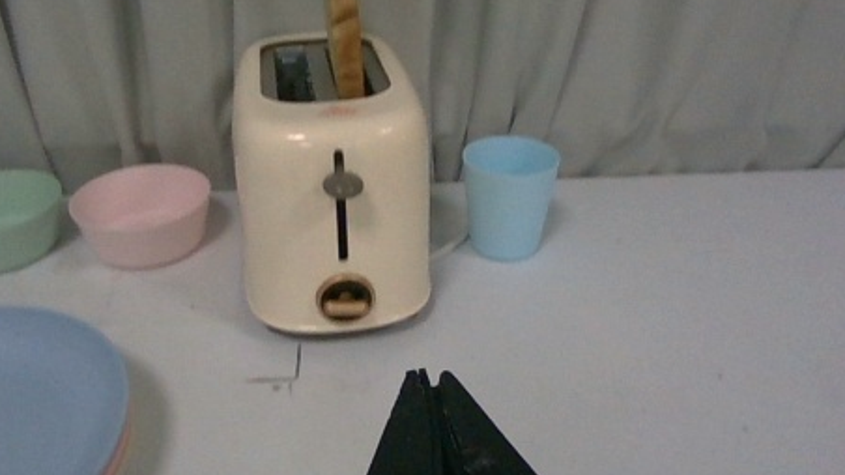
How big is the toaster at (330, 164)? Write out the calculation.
True span ≈ 19.8 cm
Edges: (330, 64), (330, 333)
Apparent span = 333 − 64 = 269 px
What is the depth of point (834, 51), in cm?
65.1
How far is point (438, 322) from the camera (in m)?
0.530
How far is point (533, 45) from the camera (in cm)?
63.1
